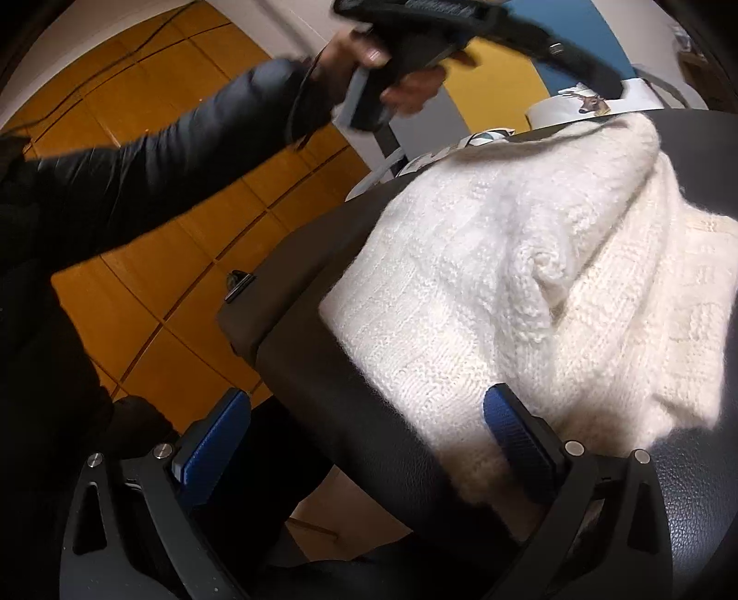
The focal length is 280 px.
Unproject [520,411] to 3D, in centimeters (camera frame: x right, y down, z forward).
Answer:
(5.4, 3.5, 8.1)

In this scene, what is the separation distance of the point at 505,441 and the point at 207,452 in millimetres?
104

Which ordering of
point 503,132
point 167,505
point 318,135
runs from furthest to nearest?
point 318,135, point 503,132, point 167,505

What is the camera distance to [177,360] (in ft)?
3.71

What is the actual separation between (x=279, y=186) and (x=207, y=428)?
1.53 meters

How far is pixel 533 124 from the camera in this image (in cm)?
64.2

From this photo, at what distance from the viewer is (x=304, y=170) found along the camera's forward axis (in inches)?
57.80

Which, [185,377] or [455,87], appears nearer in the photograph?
[455,87]

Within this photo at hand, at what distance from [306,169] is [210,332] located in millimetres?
1030

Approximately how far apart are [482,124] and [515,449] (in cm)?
116.1

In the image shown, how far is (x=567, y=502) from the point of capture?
41 millimetres

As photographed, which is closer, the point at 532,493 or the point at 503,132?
the point at 532,493

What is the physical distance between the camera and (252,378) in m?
1.32

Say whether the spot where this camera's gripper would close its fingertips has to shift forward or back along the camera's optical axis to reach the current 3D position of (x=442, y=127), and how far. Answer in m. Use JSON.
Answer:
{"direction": "forward", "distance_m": 0.848}

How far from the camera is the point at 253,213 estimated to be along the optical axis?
1.32 metres

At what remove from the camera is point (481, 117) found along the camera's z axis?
83.6 cm

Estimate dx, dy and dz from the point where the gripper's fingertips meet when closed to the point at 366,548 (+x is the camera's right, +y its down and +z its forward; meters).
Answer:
(0.008, 0.828, 0.624)

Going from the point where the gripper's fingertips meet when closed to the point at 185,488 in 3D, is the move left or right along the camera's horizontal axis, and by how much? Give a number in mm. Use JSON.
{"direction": "left", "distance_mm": 55}

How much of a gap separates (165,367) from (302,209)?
42.85 inches

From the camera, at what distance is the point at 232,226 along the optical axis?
1260mm

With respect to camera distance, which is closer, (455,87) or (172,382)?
(455,87)

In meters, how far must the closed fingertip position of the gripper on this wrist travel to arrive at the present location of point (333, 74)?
0.21

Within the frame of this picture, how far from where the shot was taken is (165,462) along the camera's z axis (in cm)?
6.3

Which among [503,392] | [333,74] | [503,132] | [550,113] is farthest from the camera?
[503,132]

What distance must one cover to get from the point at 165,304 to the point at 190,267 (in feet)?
0.69

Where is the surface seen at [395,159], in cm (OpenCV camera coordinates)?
(14.9, -69.1, 117.8)

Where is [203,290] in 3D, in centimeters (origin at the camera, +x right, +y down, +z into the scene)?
(-75.5, -8.9, 118.9)
